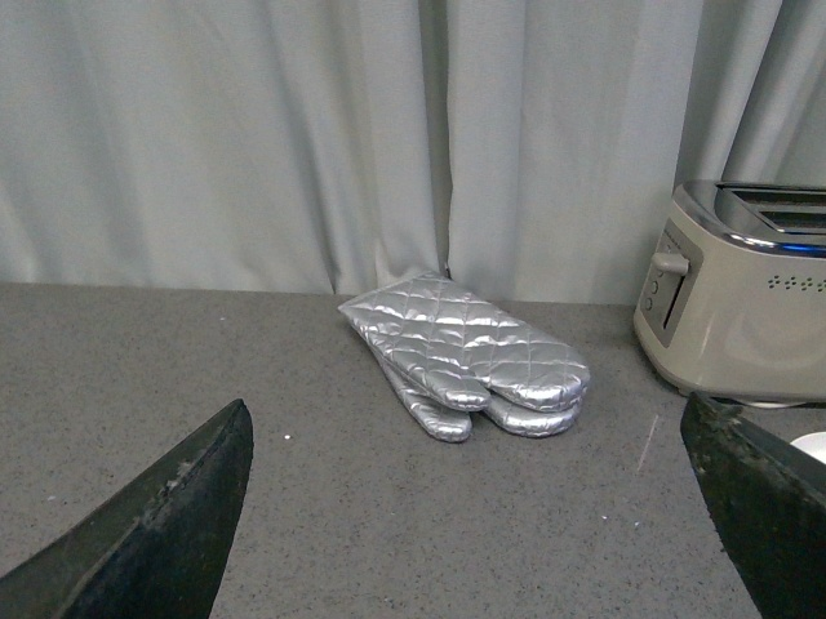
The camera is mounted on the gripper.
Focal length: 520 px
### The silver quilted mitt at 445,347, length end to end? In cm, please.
27.3 cm.

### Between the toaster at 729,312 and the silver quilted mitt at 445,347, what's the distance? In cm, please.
26.6 cm.

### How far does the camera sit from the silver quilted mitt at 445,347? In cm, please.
53.8 cm.

